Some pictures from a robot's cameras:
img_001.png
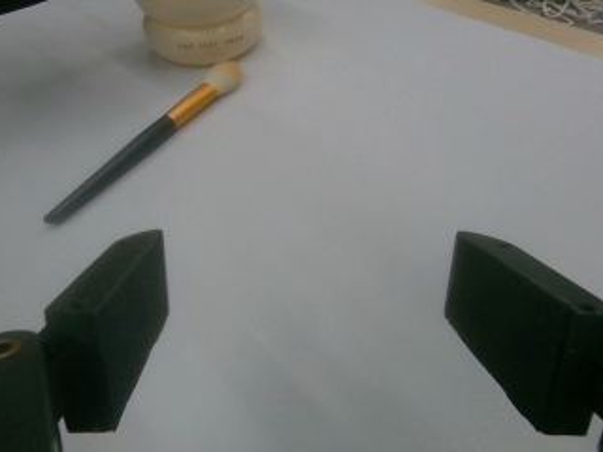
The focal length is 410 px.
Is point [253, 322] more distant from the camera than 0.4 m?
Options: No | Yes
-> No
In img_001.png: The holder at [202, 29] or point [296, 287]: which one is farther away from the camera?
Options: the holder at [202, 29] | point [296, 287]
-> the holder at [202, 29]
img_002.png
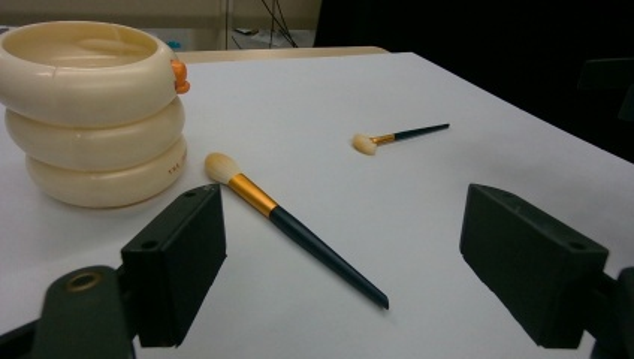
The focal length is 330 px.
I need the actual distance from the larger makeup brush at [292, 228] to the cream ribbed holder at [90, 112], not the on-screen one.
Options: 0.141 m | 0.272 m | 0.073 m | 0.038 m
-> 0.141 m
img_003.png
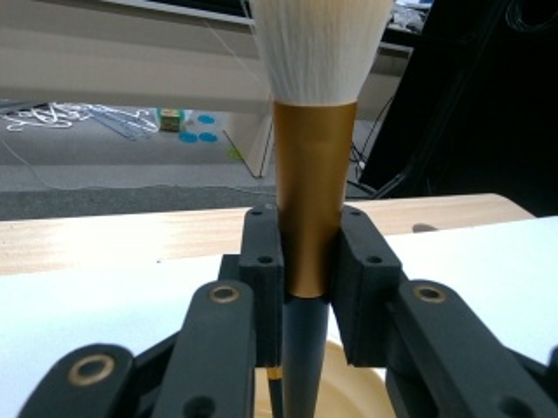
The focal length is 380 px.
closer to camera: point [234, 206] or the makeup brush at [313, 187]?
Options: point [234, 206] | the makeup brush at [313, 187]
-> the makeup brush at [313, 187]
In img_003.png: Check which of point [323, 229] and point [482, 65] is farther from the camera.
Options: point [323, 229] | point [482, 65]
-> point [482, 65]
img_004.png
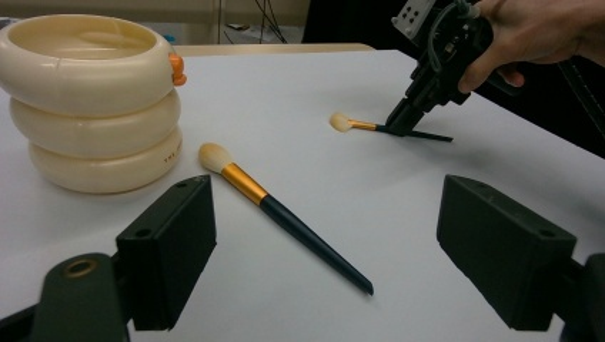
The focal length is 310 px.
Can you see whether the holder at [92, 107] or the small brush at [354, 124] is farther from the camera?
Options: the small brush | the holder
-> the small brush
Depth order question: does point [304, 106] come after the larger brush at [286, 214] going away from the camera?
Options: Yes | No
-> Yes
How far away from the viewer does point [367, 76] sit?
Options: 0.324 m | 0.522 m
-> 0.522 m
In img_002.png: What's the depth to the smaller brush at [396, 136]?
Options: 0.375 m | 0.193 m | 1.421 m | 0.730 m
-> 0.375 m
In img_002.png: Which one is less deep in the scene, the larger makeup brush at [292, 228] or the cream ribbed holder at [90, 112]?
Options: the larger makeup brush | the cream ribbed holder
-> the cream ribbed holder
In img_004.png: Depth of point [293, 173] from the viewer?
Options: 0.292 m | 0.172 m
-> 0.292 m
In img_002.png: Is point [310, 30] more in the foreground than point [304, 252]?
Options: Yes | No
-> No
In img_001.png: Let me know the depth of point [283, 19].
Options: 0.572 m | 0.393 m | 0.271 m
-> 0.393 m
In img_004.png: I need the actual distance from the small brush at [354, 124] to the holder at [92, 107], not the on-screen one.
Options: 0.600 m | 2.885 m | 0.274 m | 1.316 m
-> 0.274 m
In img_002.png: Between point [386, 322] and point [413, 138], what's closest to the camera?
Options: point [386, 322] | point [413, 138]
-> point [386, 322]
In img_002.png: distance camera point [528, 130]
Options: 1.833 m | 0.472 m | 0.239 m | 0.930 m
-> 0.472 m
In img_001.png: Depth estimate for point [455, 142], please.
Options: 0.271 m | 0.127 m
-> 0.271 m
